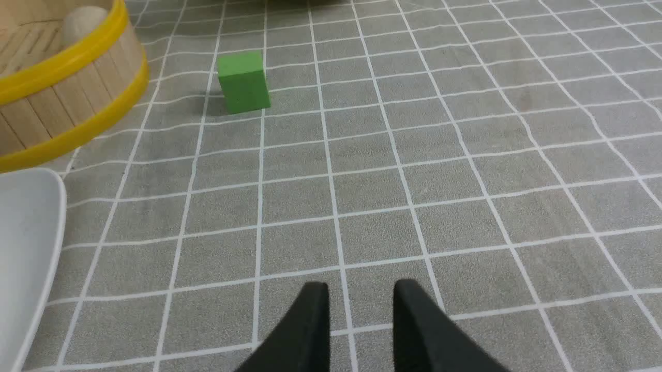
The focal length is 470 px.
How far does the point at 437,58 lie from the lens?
0.393 m

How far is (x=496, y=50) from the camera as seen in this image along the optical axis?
15.44 inches

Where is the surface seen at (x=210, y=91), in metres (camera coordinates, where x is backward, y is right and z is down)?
(-0.389, -0.098, -0.081)

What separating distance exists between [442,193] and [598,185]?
9.0cm

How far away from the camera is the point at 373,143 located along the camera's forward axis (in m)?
0.323

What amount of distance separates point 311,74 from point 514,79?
0.161 meters

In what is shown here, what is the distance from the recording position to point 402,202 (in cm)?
28.2

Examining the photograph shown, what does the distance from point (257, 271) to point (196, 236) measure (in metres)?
0.048

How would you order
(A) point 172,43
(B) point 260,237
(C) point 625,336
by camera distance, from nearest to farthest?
(C) point 625,336, (B) point 260,237, (A) point 172,43

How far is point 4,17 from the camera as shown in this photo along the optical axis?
0.417 m

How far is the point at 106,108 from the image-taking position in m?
0.355

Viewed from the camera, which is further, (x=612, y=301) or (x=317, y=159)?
(x=317, y=159)

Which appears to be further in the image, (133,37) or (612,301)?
(133,37)

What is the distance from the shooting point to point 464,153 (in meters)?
0.308

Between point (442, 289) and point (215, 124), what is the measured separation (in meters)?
0.211

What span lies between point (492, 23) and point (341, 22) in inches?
5.44

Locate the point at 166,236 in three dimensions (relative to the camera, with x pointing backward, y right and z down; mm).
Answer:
(-279, -96, 28)

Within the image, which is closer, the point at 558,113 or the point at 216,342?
the point at 216,342

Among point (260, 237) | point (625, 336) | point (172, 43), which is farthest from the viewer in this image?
point (172, 43)

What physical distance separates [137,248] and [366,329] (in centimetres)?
14.2

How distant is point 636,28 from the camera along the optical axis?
0.397 metres

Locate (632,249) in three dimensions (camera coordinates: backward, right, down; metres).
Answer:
(-0.245, 0.158, 0.031)

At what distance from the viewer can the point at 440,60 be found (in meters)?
0.390
